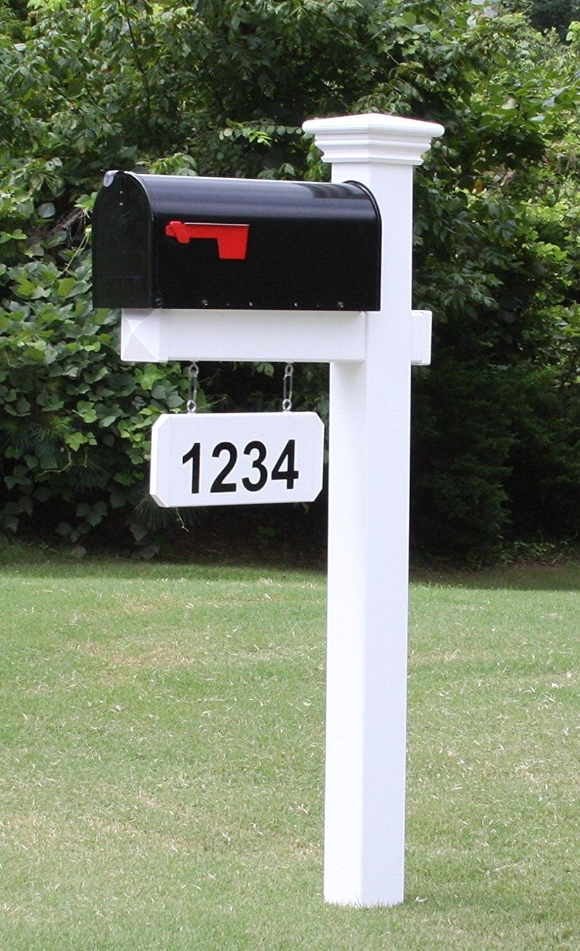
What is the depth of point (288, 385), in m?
6.945
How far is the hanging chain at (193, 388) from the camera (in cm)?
653.5
